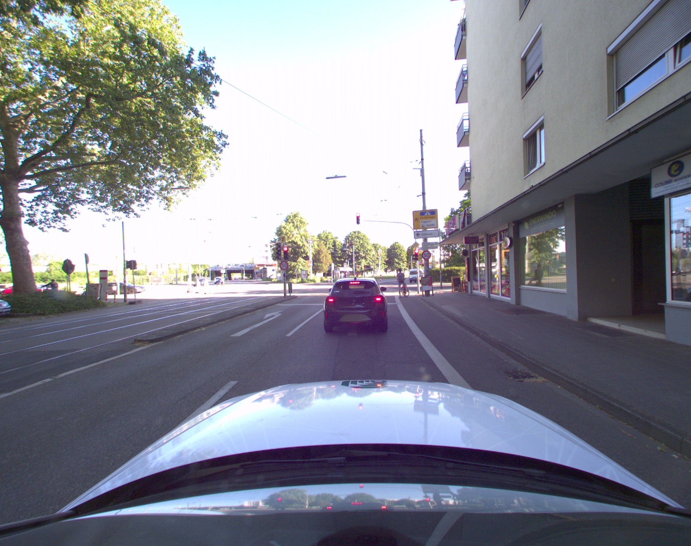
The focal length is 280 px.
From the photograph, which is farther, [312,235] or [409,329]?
[312,235]

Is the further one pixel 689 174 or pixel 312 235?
pixel 312 235

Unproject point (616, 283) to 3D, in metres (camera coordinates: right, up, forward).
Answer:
(6.78, -0.25, 6.57)

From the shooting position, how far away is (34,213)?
15851 millimetres

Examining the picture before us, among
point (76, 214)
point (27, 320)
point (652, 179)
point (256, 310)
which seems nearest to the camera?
point (652, 179)

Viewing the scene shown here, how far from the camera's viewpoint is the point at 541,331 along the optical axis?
5.89 metres

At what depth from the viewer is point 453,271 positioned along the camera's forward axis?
35.5 metres

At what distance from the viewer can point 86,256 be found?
16.9 m

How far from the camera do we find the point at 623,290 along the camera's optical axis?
6.53 metres

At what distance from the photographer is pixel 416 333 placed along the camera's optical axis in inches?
276

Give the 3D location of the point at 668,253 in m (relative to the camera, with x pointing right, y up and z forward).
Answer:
(5.66, 0.33, 4.55)

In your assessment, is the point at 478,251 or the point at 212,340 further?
the point at 478,251

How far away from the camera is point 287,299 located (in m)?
16.8

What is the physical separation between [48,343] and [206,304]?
29.2 ft

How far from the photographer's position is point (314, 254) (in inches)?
2572

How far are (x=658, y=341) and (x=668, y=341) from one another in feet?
0.58

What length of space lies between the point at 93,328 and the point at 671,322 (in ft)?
46.5

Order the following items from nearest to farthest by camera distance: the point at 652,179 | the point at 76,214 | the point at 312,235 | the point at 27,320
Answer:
the point at 652,179, the point at 27,320, the point at 76,214, the point at 312,235

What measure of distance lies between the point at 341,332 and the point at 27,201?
76.5 feet

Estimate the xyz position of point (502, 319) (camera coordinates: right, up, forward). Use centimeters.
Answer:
(437, -128, 746)

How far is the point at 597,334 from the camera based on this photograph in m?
5.37

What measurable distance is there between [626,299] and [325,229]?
242 ft

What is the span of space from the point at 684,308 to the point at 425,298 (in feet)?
36.4
